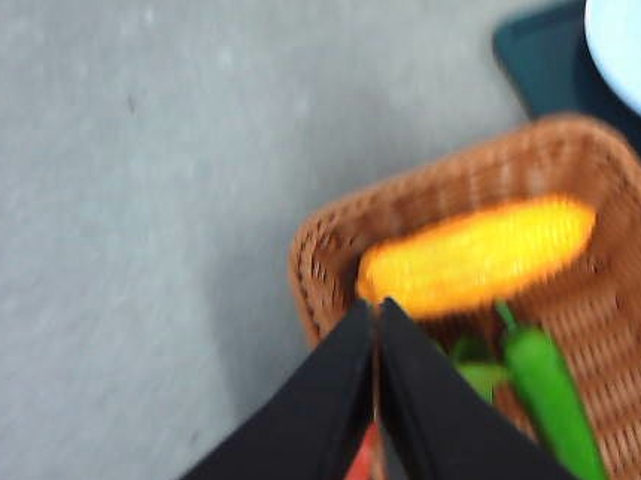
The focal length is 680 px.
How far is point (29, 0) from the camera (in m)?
0.598
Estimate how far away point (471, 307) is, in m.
0.386
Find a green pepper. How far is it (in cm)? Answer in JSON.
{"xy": [541, 380], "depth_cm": 33.4}
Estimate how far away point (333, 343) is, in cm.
10.6
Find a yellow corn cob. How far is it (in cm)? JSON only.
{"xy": [470, 261], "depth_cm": 35.6}
